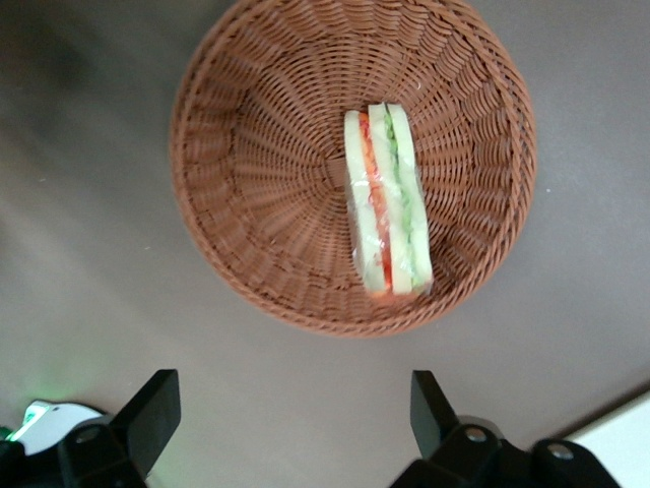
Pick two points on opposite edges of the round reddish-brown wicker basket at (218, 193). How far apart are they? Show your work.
True span ≈ 28.9 cm
Edge pixels: (172, 168), (535, 168)
Span in the image = 535 - 172 = 363 px
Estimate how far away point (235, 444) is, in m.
0.538
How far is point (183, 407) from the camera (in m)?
0.528
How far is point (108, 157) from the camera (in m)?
0.403
